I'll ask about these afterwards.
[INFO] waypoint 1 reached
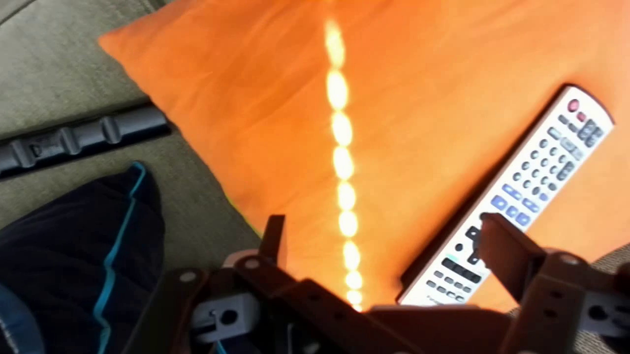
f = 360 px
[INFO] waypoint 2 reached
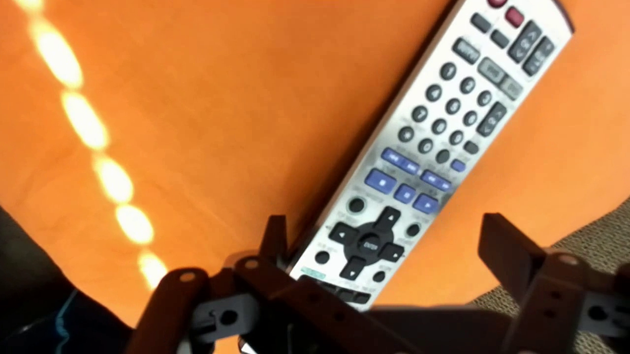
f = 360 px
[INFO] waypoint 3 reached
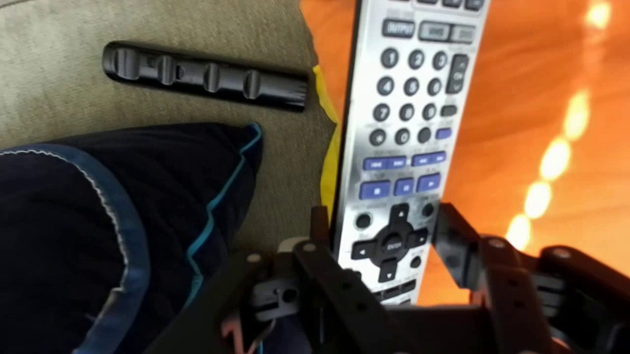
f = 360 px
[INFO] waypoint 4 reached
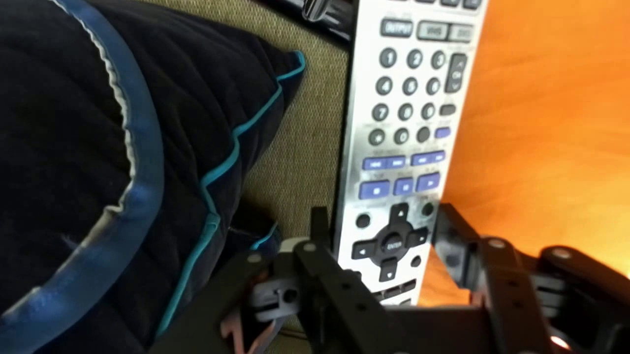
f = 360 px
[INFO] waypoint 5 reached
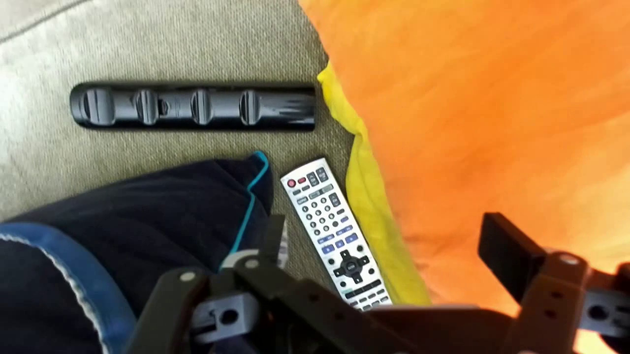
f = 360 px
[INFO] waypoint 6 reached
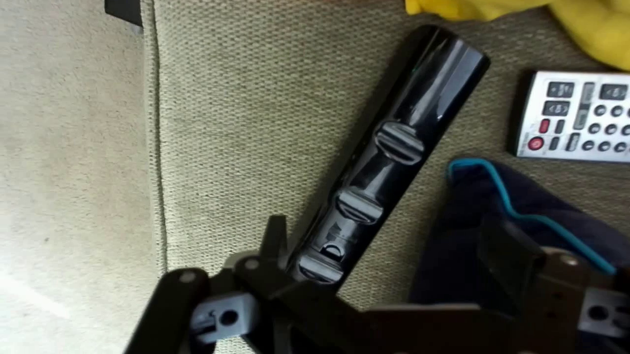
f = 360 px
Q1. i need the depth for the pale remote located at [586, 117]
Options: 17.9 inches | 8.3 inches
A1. 8.3 inches

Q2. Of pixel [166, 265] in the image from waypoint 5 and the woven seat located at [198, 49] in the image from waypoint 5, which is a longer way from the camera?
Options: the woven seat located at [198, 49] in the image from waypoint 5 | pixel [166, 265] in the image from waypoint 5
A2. the woven seat located at [198, 49] in the image from waypoint 5

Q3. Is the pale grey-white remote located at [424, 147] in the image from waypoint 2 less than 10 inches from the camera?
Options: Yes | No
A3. Yes

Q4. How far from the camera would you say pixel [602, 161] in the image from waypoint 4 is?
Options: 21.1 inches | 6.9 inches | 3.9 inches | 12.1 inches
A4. 6.9 inches

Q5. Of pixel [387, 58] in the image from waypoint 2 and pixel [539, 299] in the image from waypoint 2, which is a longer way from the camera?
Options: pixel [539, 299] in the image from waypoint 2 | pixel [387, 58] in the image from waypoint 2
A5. pixel [387, 58] in the image from waypoint 2

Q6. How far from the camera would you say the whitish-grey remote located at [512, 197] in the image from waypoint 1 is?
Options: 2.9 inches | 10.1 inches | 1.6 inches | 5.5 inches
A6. 10.1 inches

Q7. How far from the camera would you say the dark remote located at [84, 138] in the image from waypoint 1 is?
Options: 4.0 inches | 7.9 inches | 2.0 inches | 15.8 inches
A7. 15.8 inches

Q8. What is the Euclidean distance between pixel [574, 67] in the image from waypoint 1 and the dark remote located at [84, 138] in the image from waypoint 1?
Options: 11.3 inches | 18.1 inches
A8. 18.1 inches

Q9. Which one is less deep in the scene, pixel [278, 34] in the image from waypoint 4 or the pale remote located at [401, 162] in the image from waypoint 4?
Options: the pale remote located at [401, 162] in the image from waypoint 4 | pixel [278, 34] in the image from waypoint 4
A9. the pale remote located at [401, 162] in the image from waypoint 4

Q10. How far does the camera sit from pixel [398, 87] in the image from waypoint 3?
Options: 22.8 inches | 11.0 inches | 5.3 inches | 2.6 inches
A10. 5.3 inches

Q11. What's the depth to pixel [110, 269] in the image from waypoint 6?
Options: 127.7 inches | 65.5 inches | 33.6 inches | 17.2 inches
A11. 33.6 inches

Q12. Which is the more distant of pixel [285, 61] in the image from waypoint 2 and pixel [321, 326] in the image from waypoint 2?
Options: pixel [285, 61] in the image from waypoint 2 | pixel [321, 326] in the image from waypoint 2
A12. pixel [285, 61] in the image from waypoint 2

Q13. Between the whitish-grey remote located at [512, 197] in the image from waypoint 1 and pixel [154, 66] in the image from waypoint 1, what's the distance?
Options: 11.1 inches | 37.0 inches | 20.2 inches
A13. 11.1 inches

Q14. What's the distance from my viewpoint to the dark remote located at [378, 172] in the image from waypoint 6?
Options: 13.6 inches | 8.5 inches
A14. 8.5 inches

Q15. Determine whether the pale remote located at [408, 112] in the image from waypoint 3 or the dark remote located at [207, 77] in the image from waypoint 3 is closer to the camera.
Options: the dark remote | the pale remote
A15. the pale remote

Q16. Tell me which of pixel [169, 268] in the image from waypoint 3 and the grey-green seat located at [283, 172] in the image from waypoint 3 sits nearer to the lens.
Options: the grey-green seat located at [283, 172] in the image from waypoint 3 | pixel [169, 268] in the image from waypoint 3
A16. pixel [169, 268] in the image from waypoint 3

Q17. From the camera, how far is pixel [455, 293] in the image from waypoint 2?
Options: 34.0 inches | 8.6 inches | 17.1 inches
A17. 8.6 inches

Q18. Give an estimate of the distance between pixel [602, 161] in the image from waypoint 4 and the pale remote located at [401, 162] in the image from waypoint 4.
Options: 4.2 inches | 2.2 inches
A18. 4.2 inches

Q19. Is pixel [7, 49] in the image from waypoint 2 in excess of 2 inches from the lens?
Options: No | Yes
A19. Yes

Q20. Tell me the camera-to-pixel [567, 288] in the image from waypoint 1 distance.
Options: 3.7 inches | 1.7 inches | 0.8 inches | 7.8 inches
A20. 3.7 inches

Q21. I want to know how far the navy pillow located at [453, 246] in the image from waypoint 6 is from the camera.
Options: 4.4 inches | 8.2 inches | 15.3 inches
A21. 8.2 inches

